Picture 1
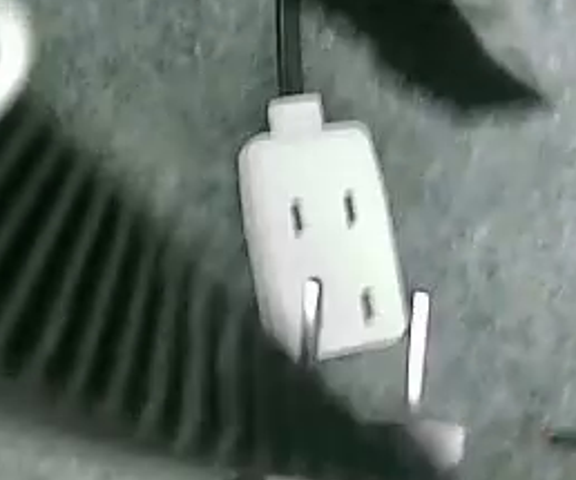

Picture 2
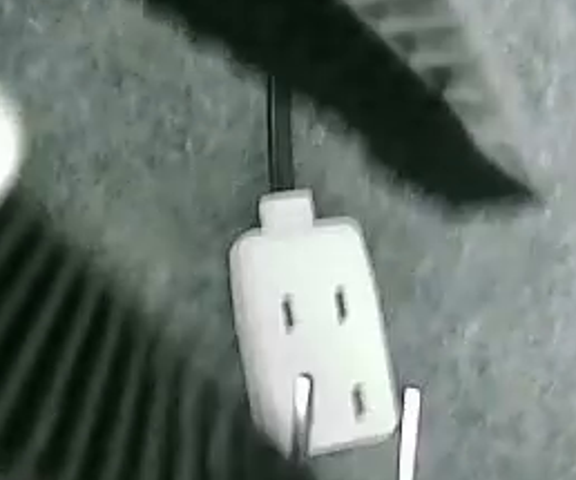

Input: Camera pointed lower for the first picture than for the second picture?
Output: Yes
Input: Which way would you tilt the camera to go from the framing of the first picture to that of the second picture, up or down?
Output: Up
